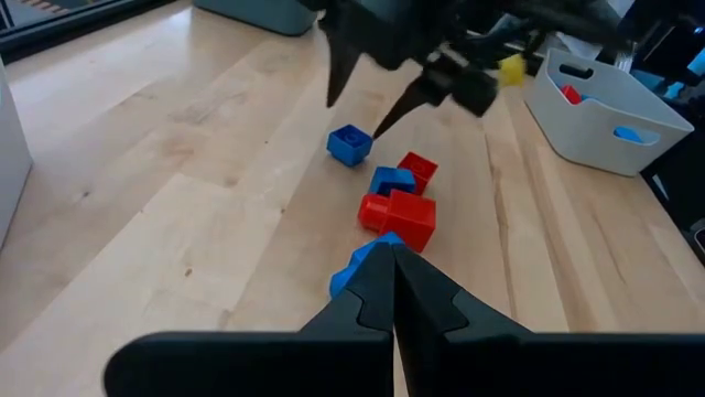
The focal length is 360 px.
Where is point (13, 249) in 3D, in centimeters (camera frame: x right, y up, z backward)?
(-20.3, -2.8, -20.9)

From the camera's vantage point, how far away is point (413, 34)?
211 mm

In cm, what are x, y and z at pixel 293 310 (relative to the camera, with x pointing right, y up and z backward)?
(-3.9, -6.8, -22.5)

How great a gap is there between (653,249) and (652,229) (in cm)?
4.0

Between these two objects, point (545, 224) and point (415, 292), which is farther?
point (545, 224)

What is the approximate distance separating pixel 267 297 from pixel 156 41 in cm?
37.4

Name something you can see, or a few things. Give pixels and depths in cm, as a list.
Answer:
- small blue cube (349, 143): 33.2 cm

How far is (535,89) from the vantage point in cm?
55.2

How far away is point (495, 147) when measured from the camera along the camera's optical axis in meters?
0.445

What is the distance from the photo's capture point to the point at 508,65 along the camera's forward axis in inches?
10.21

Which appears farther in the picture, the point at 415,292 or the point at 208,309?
the point at 208,309

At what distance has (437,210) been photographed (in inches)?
13.00

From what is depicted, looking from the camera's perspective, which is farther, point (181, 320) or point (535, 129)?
point (535, 129)

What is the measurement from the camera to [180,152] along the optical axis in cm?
30.2

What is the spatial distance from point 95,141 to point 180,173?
7.6 centimetres

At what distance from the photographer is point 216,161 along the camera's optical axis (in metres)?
0.305

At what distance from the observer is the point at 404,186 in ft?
0.978

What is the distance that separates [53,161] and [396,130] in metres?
0.315
